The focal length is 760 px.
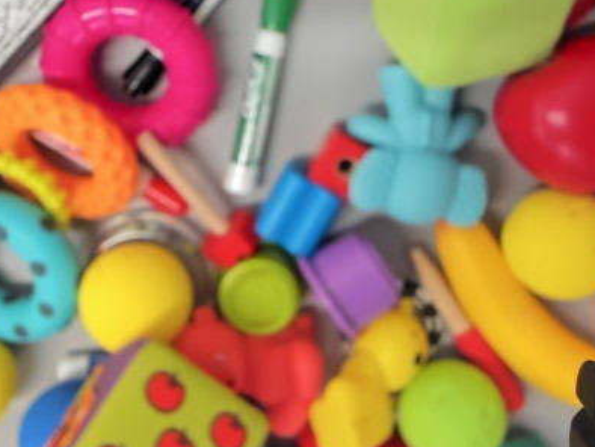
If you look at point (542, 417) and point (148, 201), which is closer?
point (148, 201)

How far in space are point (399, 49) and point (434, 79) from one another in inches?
0.96

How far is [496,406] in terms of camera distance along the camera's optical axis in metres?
0.442

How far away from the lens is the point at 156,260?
41.9 centimetres

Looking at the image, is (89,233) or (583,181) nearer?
(583,181)

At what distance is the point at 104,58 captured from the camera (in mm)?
425

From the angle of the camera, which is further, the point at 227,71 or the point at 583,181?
the point at 227,71

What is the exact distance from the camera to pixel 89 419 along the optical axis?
36.0 cm

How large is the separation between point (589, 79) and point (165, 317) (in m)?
0.250

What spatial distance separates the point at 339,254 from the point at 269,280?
42 millimetres

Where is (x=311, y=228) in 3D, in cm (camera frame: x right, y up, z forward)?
(0.8, -0.3, 42.3)

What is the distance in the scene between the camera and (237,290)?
434mm

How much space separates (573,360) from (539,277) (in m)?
0.059

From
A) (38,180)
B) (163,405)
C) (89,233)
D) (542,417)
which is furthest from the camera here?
(542,417)

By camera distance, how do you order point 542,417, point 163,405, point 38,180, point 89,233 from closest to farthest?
point 163,405 → point 38,180 → point 89,233 → point 542,417

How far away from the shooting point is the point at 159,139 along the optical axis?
16.56 inches

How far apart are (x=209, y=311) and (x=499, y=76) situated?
21.0cm

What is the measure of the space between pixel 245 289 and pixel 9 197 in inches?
5.47

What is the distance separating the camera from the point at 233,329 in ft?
1.441

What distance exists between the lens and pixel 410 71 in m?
0.386

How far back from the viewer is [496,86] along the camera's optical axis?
428 millimetres

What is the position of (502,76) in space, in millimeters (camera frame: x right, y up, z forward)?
(114, 82, 426)

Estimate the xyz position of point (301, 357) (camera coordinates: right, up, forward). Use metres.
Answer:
(0.002, -0.075, 0.435)
